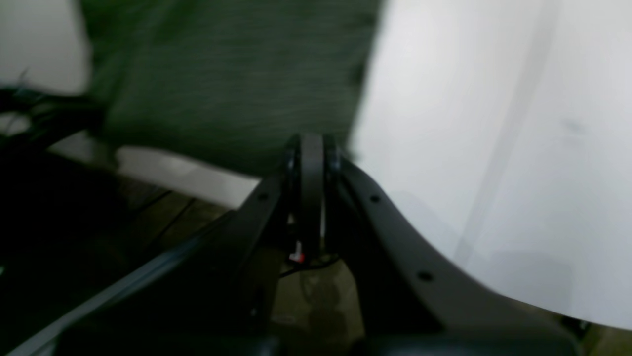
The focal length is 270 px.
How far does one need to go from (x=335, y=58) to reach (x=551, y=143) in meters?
0.15

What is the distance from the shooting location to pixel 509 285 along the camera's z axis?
0.20 m

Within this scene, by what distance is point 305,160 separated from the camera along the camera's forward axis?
0.10m

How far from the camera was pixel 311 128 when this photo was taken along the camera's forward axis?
0.19m

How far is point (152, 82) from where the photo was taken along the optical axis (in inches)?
8.02

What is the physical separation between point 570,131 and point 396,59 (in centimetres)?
11.6

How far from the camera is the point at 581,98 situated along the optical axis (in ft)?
0.53

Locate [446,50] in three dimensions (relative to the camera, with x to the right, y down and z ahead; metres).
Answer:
(0.081, -0.079, 0.167)

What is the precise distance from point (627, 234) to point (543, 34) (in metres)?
0.14

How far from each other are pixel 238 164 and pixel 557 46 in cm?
21.8

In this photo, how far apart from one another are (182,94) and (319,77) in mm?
104

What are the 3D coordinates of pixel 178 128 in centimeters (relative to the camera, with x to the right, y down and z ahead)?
(-10.5, -3.8, 20.7)

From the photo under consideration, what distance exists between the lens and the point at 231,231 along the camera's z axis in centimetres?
6.9

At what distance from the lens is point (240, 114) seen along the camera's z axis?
0.648 feet

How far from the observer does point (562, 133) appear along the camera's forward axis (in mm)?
166

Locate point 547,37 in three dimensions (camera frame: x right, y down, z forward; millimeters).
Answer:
(136, -83, 157)

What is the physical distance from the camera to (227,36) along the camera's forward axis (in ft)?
0.62

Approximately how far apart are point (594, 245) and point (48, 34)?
435 mm
